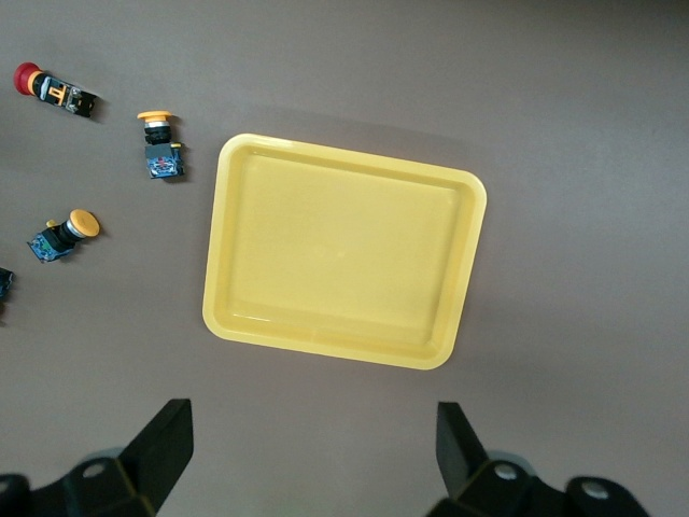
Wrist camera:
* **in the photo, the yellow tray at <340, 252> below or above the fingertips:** above
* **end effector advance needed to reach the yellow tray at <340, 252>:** 15.5 inches
